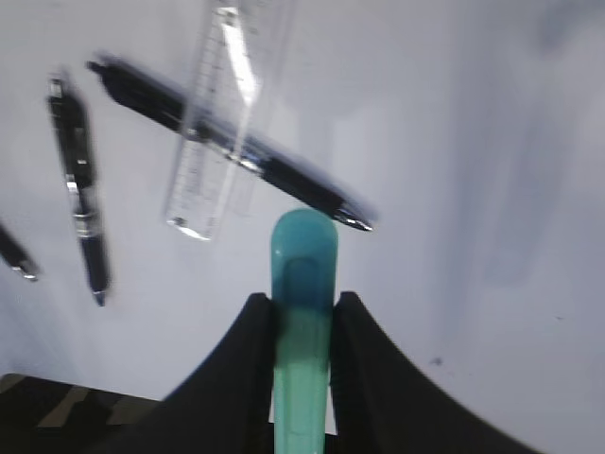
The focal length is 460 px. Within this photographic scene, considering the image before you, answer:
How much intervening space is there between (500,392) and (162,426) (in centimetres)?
21.7

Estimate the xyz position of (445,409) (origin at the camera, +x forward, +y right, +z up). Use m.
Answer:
(0.070, 0.021, -0.030)

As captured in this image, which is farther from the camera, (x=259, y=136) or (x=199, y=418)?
(x=259, y=136)

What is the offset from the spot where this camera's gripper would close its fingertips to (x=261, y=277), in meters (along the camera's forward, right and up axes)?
(0.134, -0.022, -0.012)

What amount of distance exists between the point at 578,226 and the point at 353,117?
9.8 centimetres

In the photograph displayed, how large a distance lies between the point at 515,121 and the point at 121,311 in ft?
0.87

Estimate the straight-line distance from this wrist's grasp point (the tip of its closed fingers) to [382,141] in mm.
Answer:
97

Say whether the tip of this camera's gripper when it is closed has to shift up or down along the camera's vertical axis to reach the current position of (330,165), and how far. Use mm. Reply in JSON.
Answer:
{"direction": "up", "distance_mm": 45}

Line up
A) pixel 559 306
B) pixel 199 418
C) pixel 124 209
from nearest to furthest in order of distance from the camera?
pixel 199 418 < pixel 559 306 < pixel 124 209

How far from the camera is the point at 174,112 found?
21.1cm

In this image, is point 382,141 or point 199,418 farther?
point 382,141

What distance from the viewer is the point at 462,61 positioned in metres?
0.17

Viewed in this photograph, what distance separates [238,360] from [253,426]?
0.01 metres

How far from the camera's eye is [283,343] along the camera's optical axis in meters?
0.12

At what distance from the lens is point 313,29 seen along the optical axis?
7.14 inches

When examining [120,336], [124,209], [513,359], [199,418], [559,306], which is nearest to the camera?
[199,418]

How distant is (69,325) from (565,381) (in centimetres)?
32.0

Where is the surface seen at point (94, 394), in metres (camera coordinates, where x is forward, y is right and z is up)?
(0.392, -0.175, -0.155)

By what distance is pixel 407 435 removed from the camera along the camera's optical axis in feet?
0.20

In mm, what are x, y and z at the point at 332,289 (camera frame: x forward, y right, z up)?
(111, 7, -19)

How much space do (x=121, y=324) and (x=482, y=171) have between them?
0.844 ft

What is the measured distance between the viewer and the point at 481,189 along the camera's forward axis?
0.621 ft

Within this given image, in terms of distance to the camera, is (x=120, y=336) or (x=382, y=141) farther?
(x=120, y=336)

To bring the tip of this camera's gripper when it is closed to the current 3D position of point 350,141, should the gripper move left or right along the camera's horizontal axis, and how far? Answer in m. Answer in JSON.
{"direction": "right", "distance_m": 0.021}

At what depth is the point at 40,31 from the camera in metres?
0.23

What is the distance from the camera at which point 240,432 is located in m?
0.06

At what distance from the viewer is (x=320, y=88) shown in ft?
0.63
